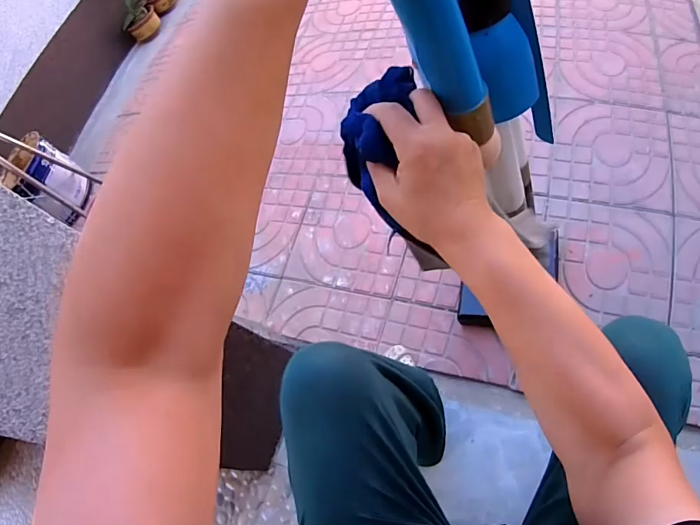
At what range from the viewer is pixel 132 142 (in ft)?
0.603

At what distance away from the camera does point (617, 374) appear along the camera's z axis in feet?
0.983

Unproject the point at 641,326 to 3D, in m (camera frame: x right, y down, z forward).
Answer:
(0.290, 0.062, 0.404)

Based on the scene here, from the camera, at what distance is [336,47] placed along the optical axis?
4.777ft

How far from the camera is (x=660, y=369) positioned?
1.184 ft

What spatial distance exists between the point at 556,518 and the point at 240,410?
0.615m

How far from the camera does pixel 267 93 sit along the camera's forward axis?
20.2cm

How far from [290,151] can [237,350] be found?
2.315ft

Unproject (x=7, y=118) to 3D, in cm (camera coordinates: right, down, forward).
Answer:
(-147.3, -63.9, 159.1)

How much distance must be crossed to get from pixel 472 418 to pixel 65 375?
79.6 centimetres

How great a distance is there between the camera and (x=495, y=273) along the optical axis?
1.067 feet

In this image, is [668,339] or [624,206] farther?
[624,206]

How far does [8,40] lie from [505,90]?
213.8cm

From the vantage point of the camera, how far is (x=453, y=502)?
78.9 cm

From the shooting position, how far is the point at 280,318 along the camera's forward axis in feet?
3.643

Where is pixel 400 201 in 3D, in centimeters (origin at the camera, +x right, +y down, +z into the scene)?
(3.9, -4.6, 35.8)

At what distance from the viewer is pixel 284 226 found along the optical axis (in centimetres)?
122.5

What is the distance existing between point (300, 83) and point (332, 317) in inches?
32.22

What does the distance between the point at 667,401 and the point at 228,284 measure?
0.387 metres
